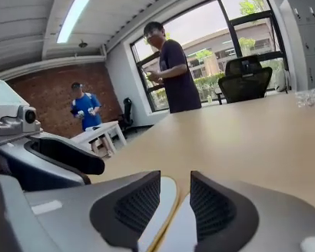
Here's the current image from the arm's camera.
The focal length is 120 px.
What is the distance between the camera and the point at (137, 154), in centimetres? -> Roughly 47.5cm from the viewpoint.
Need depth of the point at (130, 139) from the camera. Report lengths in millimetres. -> Roughly 3008mm from the viewpoint.
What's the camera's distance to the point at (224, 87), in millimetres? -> It's about 893mm away.
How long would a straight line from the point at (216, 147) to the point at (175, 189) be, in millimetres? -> About 175mm, straight-line.
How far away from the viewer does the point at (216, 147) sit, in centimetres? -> Looks like 31.1cm.
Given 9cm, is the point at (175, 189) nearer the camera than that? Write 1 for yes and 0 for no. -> 0
